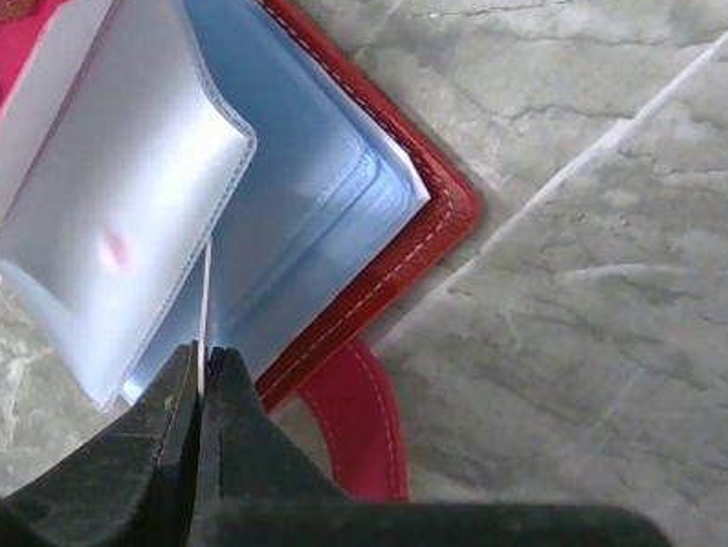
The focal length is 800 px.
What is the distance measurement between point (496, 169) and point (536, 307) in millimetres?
25

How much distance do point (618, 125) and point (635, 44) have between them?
12mm

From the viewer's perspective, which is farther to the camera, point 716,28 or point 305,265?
point 305,265

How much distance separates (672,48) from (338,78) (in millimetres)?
54

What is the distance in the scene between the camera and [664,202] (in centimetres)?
13.2

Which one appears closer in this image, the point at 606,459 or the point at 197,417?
the point at 197,417

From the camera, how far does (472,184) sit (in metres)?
0.14

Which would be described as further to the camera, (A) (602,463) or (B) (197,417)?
(A) (602,463)

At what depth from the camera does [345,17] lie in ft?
0.48

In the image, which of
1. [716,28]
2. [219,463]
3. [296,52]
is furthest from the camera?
[296,52]

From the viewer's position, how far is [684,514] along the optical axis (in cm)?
14.6

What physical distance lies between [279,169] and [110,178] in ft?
0.11

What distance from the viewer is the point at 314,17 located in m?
0.15

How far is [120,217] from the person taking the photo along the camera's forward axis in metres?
0.15

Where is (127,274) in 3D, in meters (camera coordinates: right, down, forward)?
(-0.048, 0.000, 0.156)

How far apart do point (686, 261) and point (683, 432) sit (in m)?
0.03

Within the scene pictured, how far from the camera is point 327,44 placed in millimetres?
146

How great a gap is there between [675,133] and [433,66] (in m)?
0.04

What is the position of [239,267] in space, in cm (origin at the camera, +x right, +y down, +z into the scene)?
(-2.5, -0.1, 15.7)

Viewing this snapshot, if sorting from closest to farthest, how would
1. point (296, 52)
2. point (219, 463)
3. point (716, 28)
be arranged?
1. point (219, 463)
2. point (716, 28)
3. point (296, 52)

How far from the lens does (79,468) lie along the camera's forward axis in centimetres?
8.4

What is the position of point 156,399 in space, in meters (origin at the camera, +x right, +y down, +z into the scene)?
(-0.029, 0.018, 0.109)

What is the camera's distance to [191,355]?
135mm
